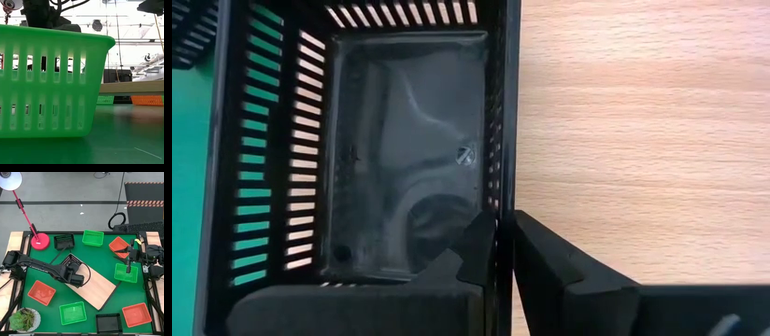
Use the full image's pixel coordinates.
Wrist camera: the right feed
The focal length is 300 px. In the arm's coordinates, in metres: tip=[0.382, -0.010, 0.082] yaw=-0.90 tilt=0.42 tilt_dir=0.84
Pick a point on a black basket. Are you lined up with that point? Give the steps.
Black basket: at (402, 149)
Going straight down, the gripper lands at: (500, 213)
Offset right in the picture ~ -0.054 m
Offset up in the picture ~ 0.034 m
Picture right, in the arm's axes = (cos(yaw), sin(yaw)) = (cos(-0.90), sin(-0.90)) = (0.622, -0.783)
Picture up, in the arm's axes = (-sin(yaw), cos(yaw)) = (0.783, 0.622)
Move = offset right * picture right + offset up * picture up = -0.054 * (0.622, -0.783) + 0.034 * (0.783, 0.622) = (-0.007, 0.063) m
Target = tip + move = (0.382, -0.010) + (-0.007, 0.063) = (0.375, 0.053) m
Length of the move = sqrt((-0.007)**2 + 0.063**2) = 0.063 m
Lined up (within 0.02 m)? 0.063 >= 0.02, so no
